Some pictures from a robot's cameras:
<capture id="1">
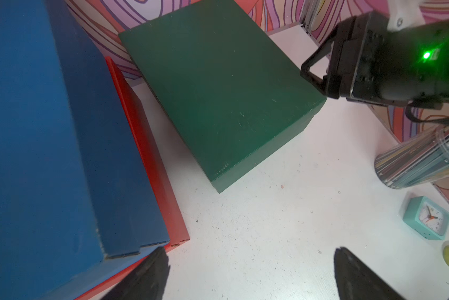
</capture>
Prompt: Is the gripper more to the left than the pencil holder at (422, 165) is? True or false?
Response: True

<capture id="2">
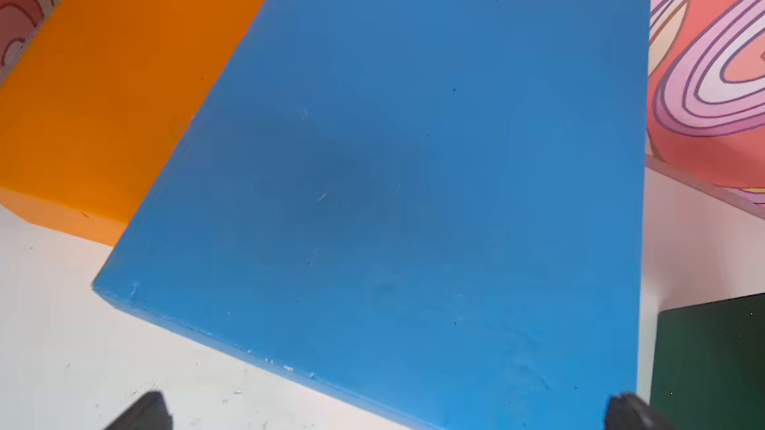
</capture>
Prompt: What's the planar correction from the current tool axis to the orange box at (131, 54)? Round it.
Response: Left 0.19m and up 0.01m

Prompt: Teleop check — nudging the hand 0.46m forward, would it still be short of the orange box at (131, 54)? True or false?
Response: False

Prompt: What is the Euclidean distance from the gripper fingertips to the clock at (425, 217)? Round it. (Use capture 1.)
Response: Roughly 0.44m

